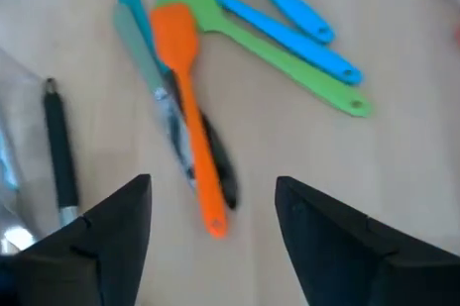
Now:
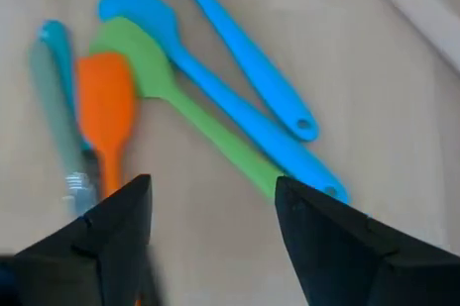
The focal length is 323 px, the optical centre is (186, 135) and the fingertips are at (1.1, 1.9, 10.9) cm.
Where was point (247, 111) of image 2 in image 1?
[282, 29]
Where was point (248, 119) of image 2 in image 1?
[282, 34]
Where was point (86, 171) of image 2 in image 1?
[167, 89]
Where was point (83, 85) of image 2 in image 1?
[158, 28]
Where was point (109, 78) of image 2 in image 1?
[177, 20]
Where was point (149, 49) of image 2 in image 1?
out of view
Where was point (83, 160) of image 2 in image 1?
[164, 82]
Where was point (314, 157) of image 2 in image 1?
[335, 53]
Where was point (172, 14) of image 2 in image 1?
out of view
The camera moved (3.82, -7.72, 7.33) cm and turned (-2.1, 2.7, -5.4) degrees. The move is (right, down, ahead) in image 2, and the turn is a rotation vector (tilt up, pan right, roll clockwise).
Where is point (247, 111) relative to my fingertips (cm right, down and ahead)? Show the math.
Same point in image 1: (282, 29)
Lens distortion: small
With the camera's turn undone = (282, 29) rotated by (2.1, -2.7, 5.4) degrees = (277, 26)
Parallax in y = 26 - 111 = -85 px
Pixels from centre = 26 - 135 = -109 px
Depth = (focal length · move down - pixels from centre · move ahead) / parallax = (323 · (-7.72) - (-109) · 7.33) / (-85) = (-2493.56 - (-798.97)) / (-85) = -1694.59 / (-85) = 19.9 cm
Right of the camera = (x - centre x) · depth / focal length = (247 - 186) · 19.9 / 323 = 3.8 cm
Down from the camera = (y - centre y) · depth / focal length = (111 - 135) · 19.9 / 323 = -1.5 cm
From the fingertips = (right, down, depth) - fingertips = (3.8, -1.5, 19.9) - (1.1, 1.9, 10.9) = (2.7, -3.4, 9.0) cm
Would the fingertips close on that exact spot? no
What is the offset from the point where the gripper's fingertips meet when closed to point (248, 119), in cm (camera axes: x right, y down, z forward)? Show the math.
Same point in image 1: (282, 34)
Lens distortion: small
With the camera's turn undone = (282, 34) rotated by (2.1, -2.7, 5.4) degrees = (276, 31)
Parallax in y = 31 - 119 = -88 px
Pixels from centre = 31 - 135 = -104 px
Depth = (focal length · move down - pixels from centre · move ahead) / parallax = (323 · (-7.72) - (-104) · 7.33) / (-88) = (-2493.56 - (-762.32)) / (-88) = -1731.24 / (-88) = 19.7 cm
Right of the camera = (x - centre x) · depth / focal length = (248 - 186) · 19.7 / 323 = 3.8 cm
Down from the camera = (y - centre y) · depth / focal length = (119 - 135) · 19.7 / 323 = -1.0 cm
From the fingertips = (right, down, depth) - fingertips = (3.8, -1.0, 19.7) - (1.1, 1.9, 10.9) = (2.7, -2.9, 8.8) cm
Would the fingertips close on that exact spot? no
